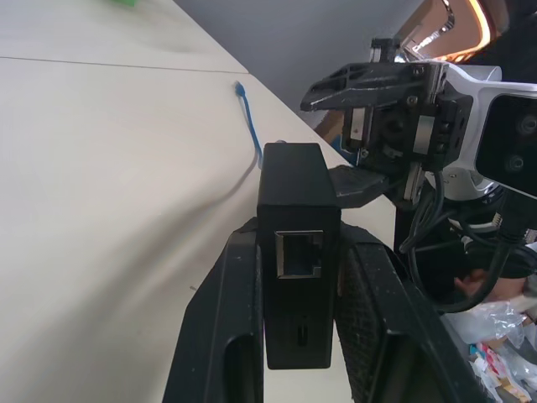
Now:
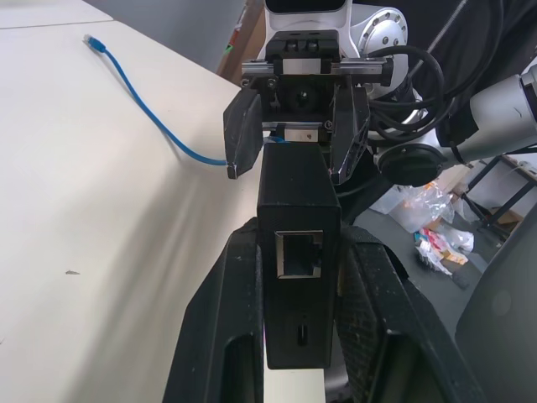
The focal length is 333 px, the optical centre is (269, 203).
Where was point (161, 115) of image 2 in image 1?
hidden
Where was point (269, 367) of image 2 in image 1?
on the gripper
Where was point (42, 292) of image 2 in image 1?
[167, 296]
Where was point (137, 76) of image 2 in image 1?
[259, 125]
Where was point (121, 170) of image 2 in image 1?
[237, 206]
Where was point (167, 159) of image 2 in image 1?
hidden
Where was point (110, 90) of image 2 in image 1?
[238, 132]
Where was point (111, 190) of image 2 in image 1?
[227, 222]
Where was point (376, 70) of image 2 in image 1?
moved
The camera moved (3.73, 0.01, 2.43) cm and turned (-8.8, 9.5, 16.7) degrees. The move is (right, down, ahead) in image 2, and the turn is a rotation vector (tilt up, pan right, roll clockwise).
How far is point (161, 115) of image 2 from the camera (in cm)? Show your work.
Same point in image 1: hidden, so can't triangulate
Estimated depth ≈ 37.2 cm
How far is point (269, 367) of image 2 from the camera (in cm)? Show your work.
Same point in image 1: it moves with the camera, so can't triangulate
Estimated depth ≈ 9.6 cm
